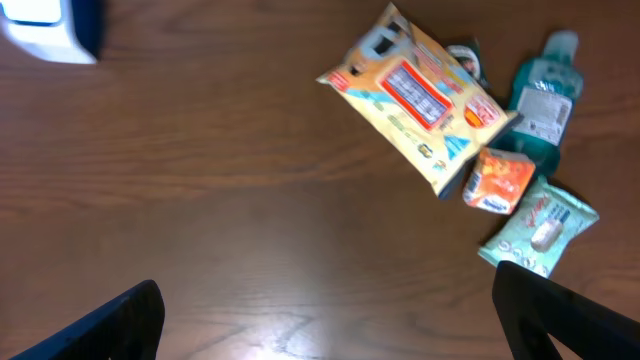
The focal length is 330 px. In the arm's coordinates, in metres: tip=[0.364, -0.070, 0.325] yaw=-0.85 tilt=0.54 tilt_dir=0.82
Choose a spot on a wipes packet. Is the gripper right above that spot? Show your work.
Wipes packet: at (401, 80)
Going straight down, the gripper lands at: (333, 232)
Offset right in the picture: about 0.082 m
Offset up in the picture: about 0.186 m
Picture right, in the arm's axes = (cos(yaw), sin(yaw)) = (cos(-0.85), sin(-0.85)) = (0.660, -0.751)
Picture up, in the arm's axes = (-sin(yaw), cos(yaw)) = (0.751, 0.660)
Move = offset right * picture right + offset up * picture up = 0.082 * (0.660, -0.751) + 0.186 * (0.751, 0.660) = (0.194, 0.061) m
New position = tip + move = (0.364, -0.070) + (0.194, 0.061) = (0.558, -0.009) m
Length of the move = sqrt(0.194^2 + 0.061^2) = 0.203 m
Lined up (within 0.02 m)? 0.203 >= 0.02, so no
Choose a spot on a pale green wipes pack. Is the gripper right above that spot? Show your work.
Pale green wipes pack: at (554, 216)
Going straight down, the gripper lands at: (333, 232)
Offset right in the picture: about 0.261 m
Offset up in the picture: about 0.023 m
Picture right, in the arm's axes = (cos(yaw), sin(yaw)) = (cos(-0.85), sin(-0.85)) = (0.660, -0.751)
Picture up, in the arm's axes = (-sin(yaw), cos(yaw)) = (0.751, 0.660)
Move = offset right * picture right + offset up * picture up = 0.261 * (0.660, -0.751) + 0.023 * (0.751, 0.660) = (0.190, -0.181) m
New position = tip + move = (0.364, -0.070) + (0.190, -0.181) = (0.554, -0.251) m
Length of the move = sqrt(0.190^2 + (-0.181)^2) = 0.262 m
Lined up (within 0.02 m)? 0.262 >= 0.02, so no
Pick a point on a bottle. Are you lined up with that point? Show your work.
Bottle: at (547, 84)
Going straight down, the gripper lands at: (333, 232)
Offset right in the picture: about 0.257 m
Offset up in the picture: about 0.182 m
Picture right, in the arm's axes = (cos(yaw), sin(yaw)) = (cos(-0.85), sin(-0.85)) = (0.660, -0.751)
Picture up, in the arm's axes = (-sin(yaw), cos(yaw)) = (0.751, 0.660)
Move = offset right * picture right + offset up * picture up = 0.257 * (0.660, -0.751) + 0.182 * (0.751, 0.660) = (0.306, -0.073) m
New position = tip + move = (0.364, -0.070) + (0.306, -0.073) = (0.670, -0.143) m
Length of the move = sqrt(0.306^2 + (-0.073)^2) = 0.315 m
Lined up (within 0.02 m)? 0.315 >= 0.02, so no
